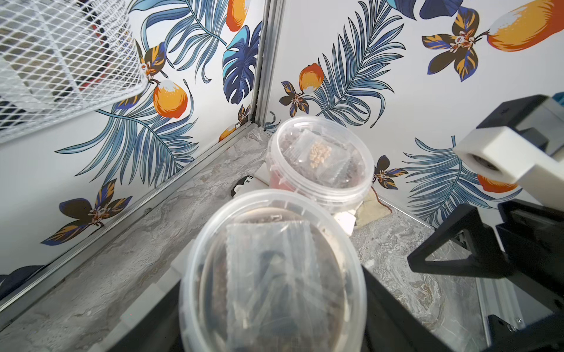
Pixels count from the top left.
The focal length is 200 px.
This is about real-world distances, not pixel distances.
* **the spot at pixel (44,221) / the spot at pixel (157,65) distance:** 30 centimeters
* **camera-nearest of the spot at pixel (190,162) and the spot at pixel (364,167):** the spot at pixel (364,167)
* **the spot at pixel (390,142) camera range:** 56 centimeters
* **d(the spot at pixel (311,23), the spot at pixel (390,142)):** 37 centimeters
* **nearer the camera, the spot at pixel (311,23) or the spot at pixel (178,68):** the spot at pixel (178,68)
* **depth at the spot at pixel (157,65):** 35 centimeters
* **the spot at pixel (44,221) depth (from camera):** 31 centimeters
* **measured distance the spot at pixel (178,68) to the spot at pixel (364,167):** 40 centimeters
